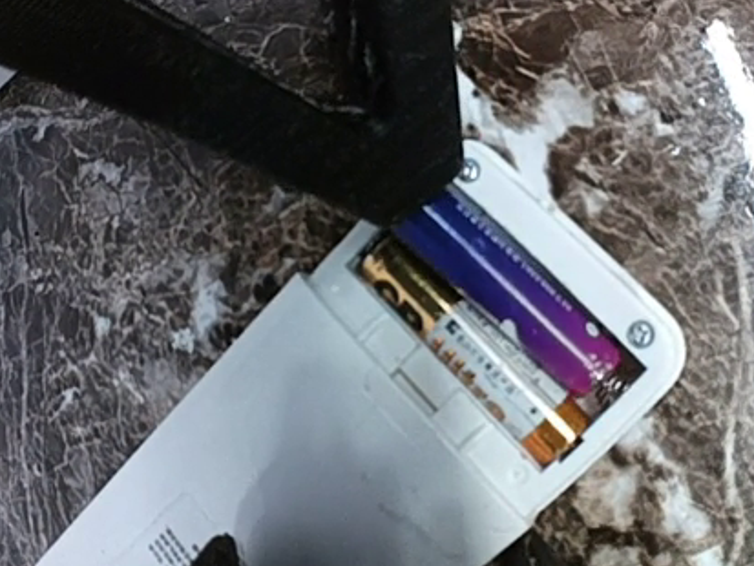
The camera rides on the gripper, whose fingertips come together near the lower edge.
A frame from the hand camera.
The purple battery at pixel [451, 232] sits 0.05 m from the gripper's fingertips.
